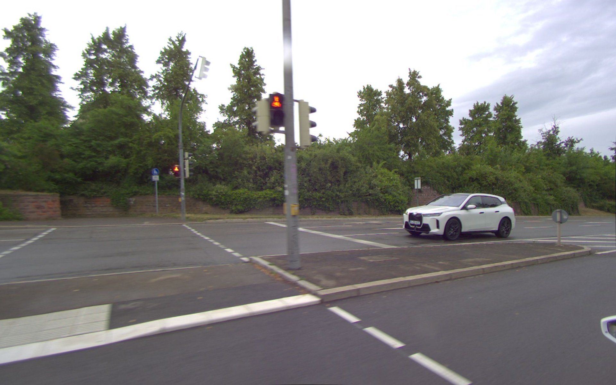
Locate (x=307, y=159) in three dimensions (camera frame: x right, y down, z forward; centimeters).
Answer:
(-20, -247, 2281)

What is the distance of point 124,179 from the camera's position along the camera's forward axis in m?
20.3

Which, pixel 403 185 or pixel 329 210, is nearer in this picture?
pixel 329 210

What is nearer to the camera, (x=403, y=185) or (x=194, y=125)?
(x=194, y=125)

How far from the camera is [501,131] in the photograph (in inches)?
2173

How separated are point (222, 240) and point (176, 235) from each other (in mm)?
2033

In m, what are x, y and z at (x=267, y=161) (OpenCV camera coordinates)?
(-2.97, -2.23, 21.85)

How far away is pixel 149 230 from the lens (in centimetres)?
1139

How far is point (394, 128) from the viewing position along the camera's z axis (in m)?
30.6

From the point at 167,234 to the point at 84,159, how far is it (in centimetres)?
1370

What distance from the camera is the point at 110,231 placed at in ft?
36.6

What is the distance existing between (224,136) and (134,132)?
573 cm

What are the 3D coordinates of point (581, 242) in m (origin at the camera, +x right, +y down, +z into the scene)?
(9.19, 1.53, 10.68)

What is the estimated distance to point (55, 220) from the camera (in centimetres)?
1344

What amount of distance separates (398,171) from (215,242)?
22.9 meters

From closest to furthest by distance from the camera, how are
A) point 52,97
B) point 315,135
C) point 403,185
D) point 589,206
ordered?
point 315,135 < point 403,185 < point 52,97 < point 589,206

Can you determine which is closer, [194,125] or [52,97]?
[194,125]

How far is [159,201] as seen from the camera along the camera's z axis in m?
20.4

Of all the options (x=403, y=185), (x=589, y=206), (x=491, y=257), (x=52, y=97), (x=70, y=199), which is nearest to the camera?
(x=491, y=257)

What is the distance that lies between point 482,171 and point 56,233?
106 feet

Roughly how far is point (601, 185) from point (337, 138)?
38312mm

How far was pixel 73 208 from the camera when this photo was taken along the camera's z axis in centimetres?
1985

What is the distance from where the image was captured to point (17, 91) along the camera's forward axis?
1077 inches
